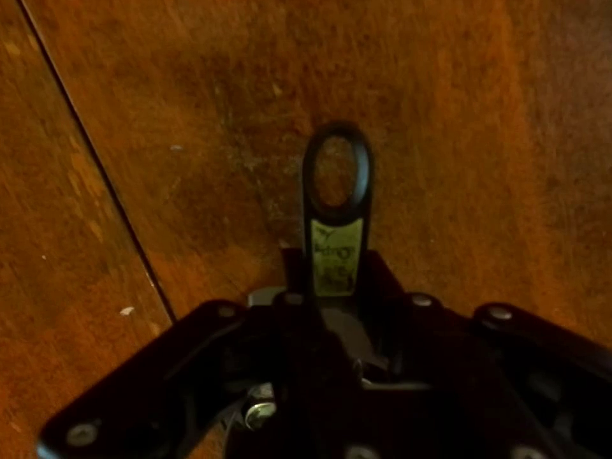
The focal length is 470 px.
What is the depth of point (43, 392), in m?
0.211
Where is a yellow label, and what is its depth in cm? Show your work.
Pixel: (337, 240)
Edge pixels: (336, 227), (336, 296)
Size in pixels = 296 - 227 = 69 px
True size ≈ 2.5 cm
Distance = focal length * true size / size in pixels = 470 * 2.5 / 69 = 17.0 cm
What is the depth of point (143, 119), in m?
0.177
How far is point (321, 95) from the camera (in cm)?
17.7
